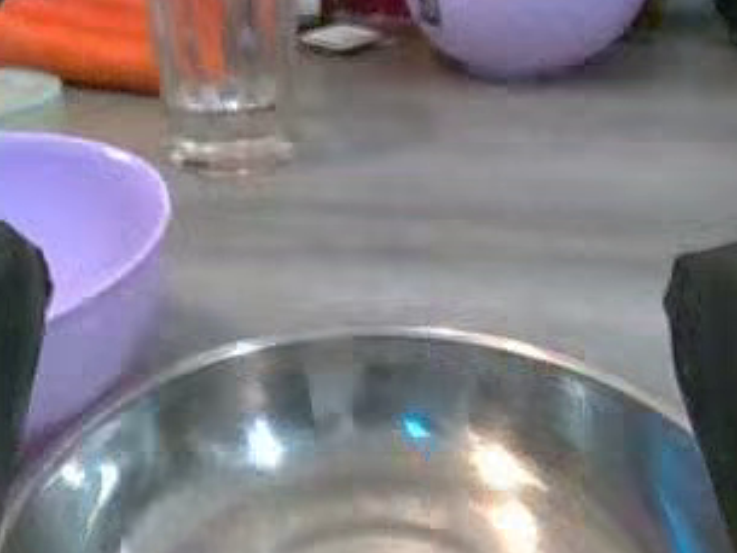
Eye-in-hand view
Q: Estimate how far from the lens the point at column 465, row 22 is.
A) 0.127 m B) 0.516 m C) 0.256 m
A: B
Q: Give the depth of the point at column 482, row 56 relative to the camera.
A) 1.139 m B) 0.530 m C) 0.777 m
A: B
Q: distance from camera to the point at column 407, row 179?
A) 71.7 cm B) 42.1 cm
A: B
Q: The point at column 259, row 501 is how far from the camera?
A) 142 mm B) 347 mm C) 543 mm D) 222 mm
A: D
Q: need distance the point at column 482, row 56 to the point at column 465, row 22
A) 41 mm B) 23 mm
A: B
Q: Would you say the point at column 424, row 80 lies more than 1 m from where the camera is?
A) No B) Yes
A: A
